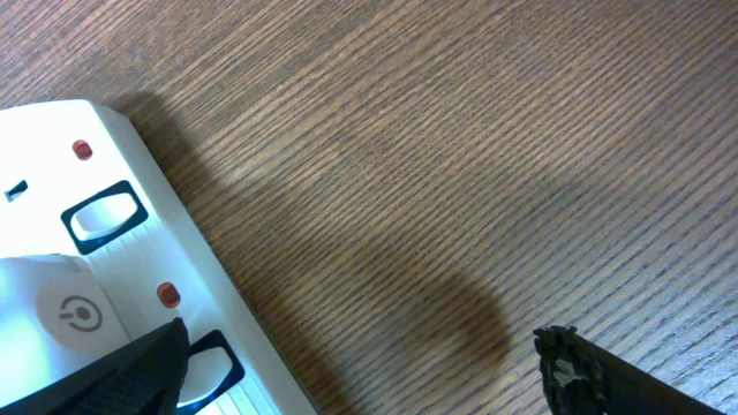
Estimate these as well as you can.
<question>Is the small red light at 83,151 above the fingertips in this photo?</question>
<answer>yes</answer>
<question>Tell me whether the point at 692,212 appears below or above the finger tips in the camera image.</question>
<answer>above</answer>
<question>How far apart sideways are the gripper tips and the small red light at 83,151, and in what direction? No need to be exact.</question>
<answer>9 cm to the left</answer>
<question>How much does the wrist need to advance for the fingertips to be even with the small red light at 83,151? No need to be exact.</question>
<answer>4 cm</answer>
